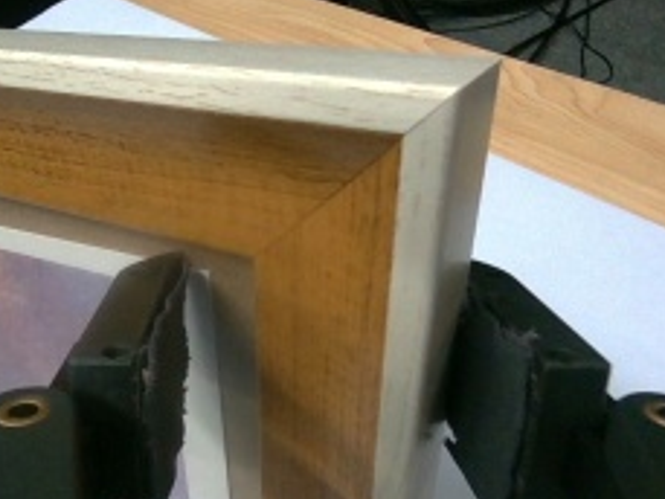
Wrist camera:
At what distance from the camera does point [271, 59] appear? Around 7.8 centimeters.
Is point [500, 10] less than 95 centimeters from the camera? No.
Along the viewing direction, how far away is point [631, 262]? Depth: 27.9 centimeters.
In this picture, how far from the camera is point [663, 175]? Its depth is about 33.5 centimeters.
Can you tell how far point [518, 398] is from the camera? Point [518, 398] sits about 7.7 centimeters away.
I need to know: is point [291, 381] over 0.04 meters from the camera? Yes.
